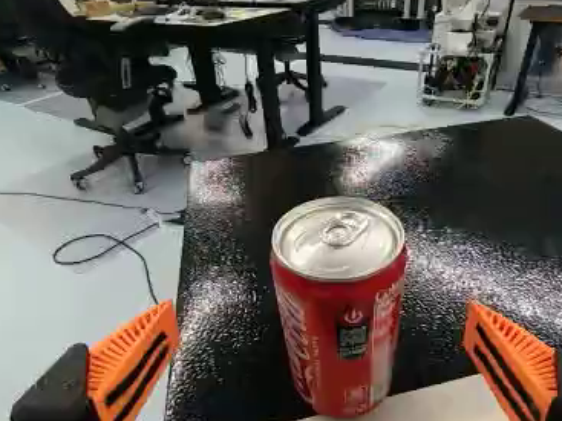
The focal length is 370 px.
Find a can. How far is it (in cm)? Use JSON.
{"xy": [339, 261], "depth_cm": 14.1}
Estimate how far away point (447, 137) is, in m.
0.482
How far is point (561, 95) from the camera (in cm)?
296.5
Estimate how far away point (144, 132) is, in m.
2.515
